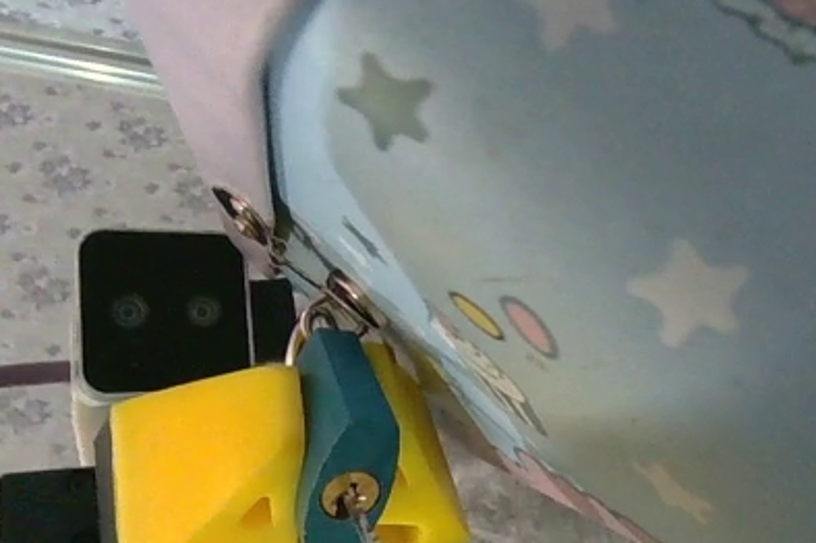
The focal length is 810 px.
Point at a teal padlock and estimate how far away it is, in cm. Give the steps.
Position in the image: (346, 405)
Edge pixels: (307, 445), (398, 445)
Span in pixels = 398 − 307 = 91 px
Actual span ≈ 1.3 cm
Distance = focal length × actual span ÷ span in pixels = 810 × 1.3 ÷ 91 = 11.6 cm
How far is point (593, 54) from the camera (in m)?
0.044
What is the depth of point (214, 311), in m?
0.206
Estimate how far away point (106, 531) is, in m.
0.138
